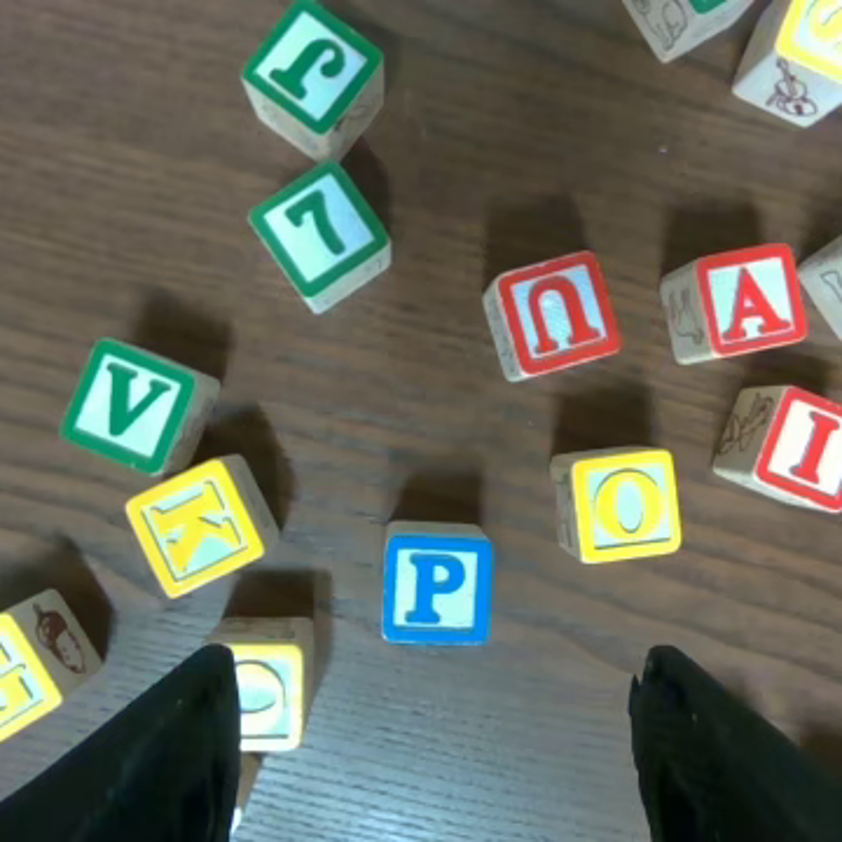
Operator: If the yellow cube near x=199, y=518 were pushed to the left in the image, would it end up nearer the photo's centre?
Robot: no
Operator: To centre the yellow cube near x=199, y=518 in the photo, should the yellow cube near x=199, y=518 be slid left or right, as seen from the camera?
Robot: right
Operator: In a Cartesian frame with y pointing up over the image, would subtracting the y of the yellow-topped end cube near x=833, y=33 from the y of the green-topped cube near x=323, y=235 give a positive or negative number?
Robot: negative
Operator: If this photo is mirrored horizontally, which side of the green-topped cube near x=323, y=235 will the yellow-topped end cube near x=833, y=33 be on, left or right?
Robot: left
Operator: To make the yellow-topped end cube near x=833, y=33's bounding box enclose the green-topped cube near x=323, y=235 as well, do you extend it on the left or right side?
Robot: left
